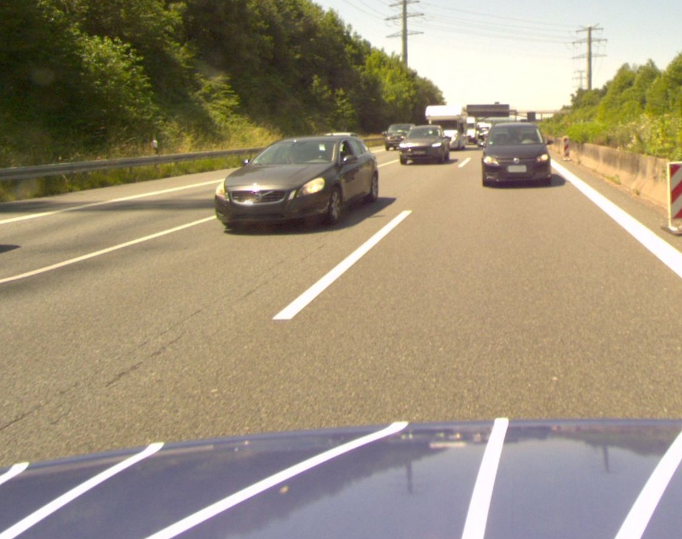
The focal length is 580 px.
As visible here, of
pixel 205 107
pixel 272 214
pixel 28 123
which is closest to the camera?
pixel 272 214

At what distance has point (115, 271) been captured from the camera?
8286 millimetres

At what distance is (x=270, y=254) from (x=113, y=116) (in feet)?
68.9

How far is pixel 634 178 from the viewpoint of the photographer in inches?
464

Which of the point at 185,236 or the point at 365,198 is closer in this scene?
the point at 185,236

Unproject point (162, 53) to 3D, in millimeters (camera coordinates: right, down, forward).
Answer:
(-9938, -12512, 35346)

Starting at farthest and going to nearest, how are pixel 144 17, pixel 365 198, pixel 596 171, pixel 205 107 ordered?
pixel 205 107
pixel 144 17
pixel 596 171
pixel 365 198

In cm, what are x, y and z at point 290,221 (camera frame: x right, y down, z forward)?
(-65, -74, 912)

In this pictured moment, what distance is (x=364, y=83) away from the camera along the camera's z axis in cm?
6731

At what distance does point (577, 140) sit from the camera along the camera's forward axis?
2021 cm

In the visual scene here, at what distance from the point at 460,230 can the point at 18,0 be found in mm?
21700

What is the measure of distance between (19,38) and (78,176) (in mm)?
8290

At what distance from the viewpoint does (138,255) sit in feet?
30.2

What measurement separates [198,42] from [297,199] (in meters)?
38.1

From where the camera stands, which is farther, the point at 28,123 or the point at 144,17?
the point at 144,17

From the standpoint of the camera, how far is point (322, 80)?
2355 inches

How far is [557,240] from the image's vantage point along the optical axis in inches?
303

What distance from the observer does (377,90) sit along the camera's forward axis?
67.9 meters

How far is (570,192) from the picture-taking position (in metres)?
12.7

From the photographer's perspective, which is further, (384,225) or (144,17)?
(144,17)

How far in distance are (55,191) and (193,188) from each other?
3.34 meters

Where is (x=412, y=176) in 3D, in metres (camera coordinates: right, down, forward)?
(2.39, -3.04, 19.26)

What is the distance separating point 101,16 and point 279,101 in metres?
15.7
